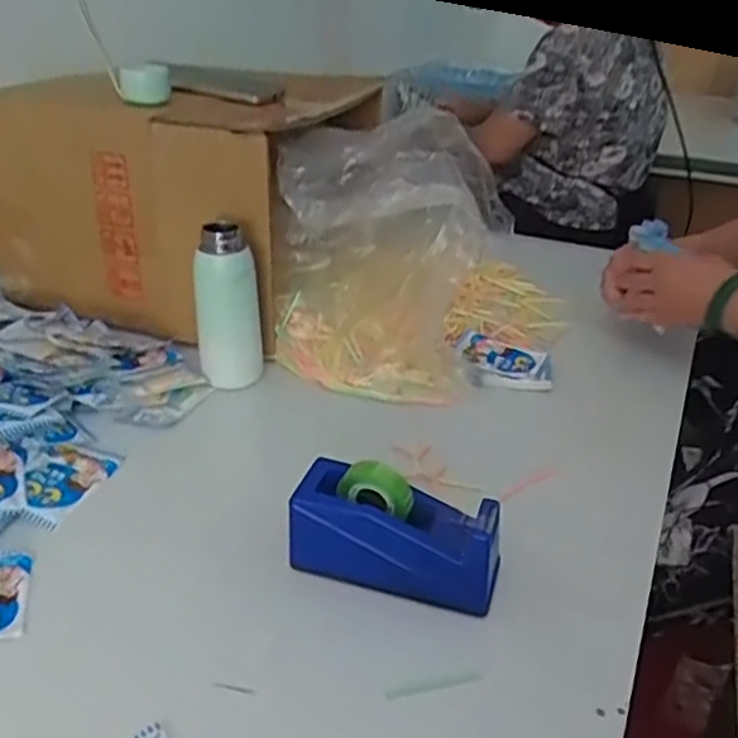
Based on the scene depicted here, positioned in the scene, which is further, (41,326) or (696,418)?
(696,418)

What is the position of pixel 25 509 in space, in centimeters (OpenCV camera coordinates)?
(-27.4, 11.3, 59.0)

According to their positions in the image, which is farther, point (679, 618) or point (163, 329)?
point (163, 329)

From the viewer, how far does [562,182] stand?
1479 millimetres

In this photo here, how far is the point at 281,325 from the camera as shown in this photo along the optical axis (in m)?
0.81

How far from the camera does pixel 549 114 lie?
4.601 feet

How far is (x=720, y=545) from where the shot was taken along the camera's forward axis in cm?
74.6

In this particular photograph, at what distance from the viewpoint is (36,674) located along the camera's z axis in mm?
477

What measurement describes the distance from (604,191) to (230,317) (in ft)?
3.28

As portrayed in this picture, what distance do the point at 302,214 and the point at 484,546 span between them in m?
0.45

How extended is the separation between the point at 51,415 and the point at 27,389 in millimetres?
36

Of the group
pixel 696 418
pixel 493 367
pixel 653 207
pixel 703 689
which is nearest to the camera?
pixel 493 367

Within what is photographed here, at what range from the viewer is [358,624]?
0.52 meters

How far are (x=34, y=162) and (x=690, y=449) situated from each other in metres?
0.94

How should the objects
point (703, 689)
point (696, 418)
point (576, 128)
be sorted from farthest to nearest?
point (576, 128) > point (703, 689) > point (696, 418)

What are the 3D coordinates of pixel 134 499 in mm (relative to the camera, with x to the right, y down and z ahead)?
(-199, 111, 628)

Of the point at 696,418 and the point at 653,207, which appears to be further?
the point at 653,207

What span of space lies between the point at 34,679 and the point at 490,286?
0.72 metres

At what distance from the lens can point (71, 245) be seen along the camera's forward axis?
2.789ft

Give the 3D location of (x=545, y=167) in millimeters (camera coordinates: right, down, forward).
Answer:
(350, -400, 1468)

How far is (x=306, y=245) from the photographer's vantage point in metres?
0.86

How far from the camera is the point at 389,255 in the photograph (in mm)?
840

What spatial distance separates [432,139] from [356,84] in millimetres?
162
